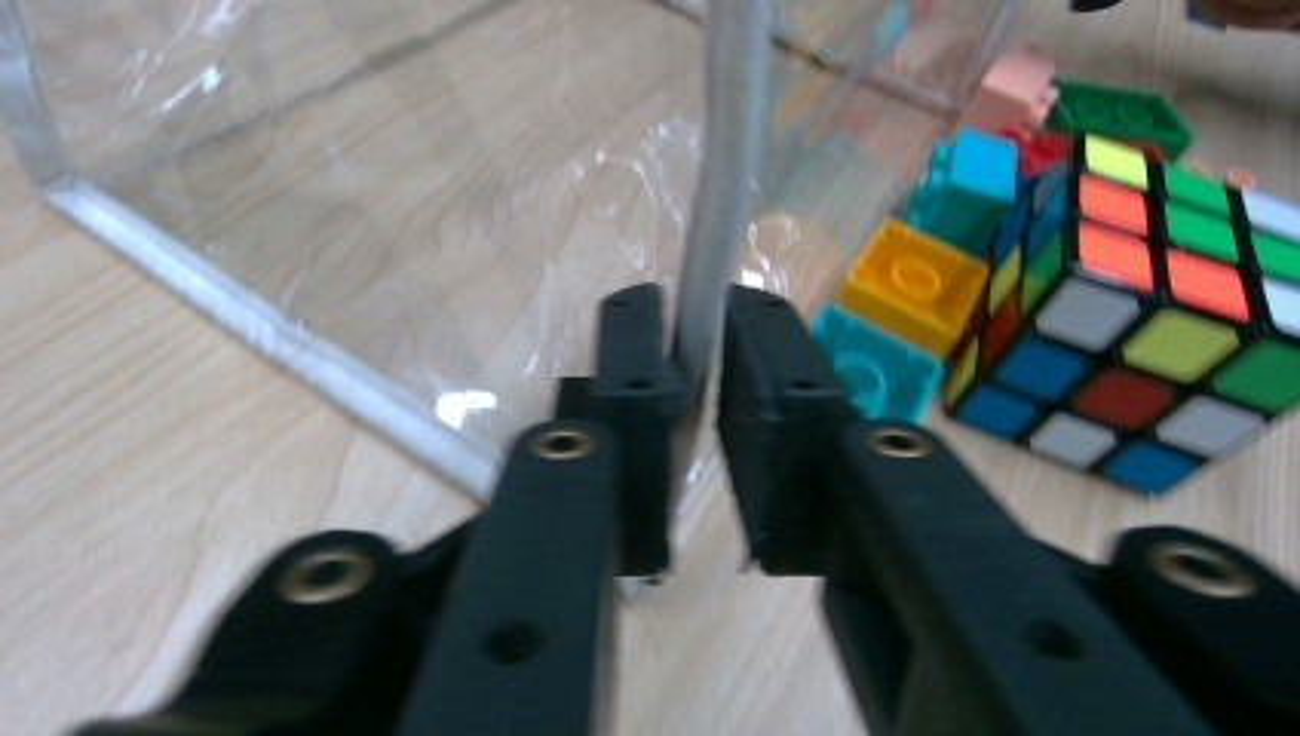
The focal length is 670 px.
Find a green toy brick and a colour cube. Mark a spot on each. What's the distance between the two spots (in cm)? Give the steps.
Green toy brick: pixel (1108, 111), depth ≈ 25.6 cm
Colour cube: pixel (1126, 366), depth ≈ 14.6 cm
Offset across the image ≈ 12.3 cm
Depth offset = 25.6 − 14.6 = 11.0 cm
Straight-line distance = √(offset across the image² + depth offset²) = √(12.3² + 11.0²) = 16.5 cm
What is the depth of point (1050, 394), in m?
0.16
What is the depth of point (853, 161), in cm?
25.7
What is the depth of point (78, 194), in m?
0.18
